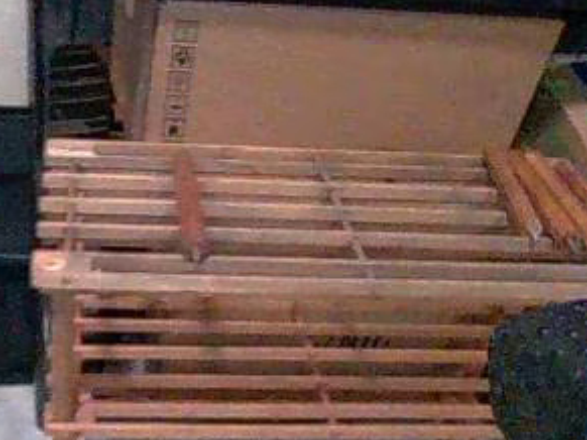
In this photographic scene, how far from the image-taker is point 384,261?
29.04 inches

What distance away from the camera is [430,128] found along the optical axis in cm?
97.3

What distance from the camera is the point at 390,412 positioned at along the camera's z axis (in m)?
0.83

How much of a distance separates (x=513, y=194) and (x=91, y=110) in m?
0.44

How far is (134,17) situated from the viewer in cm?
85.0

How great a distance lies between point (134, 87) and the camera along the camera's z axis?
878 mm

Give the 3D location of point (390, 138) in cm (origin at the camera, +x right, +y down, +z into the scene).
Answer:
(10.6, -9.2, 96.5)

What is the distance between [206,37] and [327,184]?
0.642 feet

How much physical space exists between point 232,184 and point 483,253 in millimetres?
244

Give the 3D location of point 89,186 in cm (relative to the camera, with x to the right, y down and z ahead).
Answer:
(-19.7, -3.2, 77.3)

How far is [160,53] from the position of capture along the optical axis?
839 mm

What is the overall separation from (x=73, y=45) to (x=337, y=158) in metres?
0.31

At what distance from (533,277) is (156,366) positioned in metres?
0.40

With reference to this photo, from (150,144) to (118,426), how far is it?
0.29 meters

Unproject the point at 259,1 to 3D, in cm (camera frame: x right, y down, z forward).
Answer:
(-3.7, -21.9, 83.6)

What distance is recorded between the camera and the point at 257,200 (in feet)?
2.64

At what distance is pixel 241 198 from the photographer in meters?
0.80

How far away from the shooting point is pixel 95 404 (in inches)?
30.37
